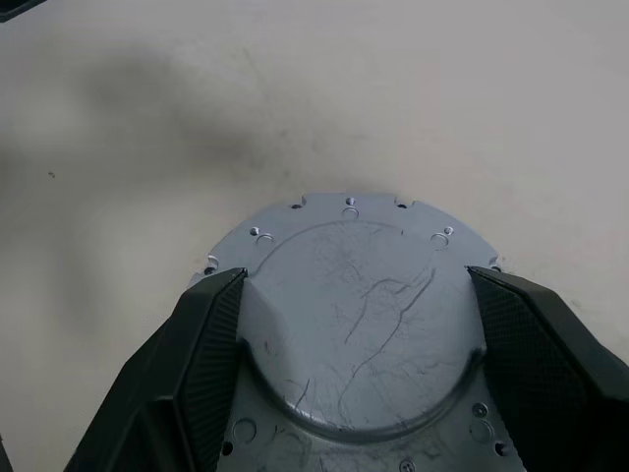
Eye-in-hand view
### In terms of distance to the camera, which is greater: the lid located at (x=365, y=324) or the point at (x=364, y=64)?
The point at (x=364, y=64) is more distant.

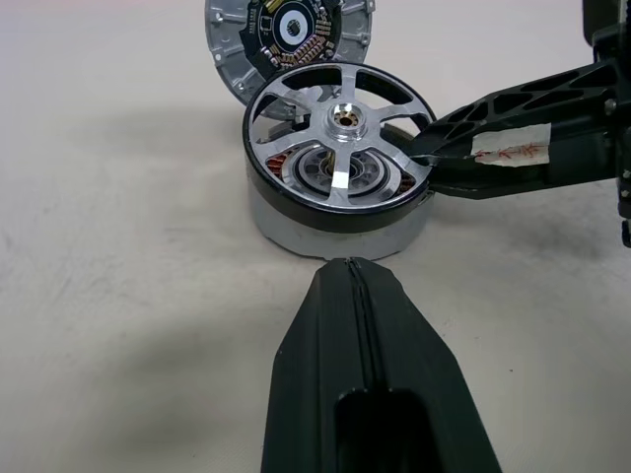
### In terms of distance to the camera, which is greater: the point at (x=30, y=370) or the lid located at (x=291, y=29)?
The lid located at (x=291, y=29) is more distant.

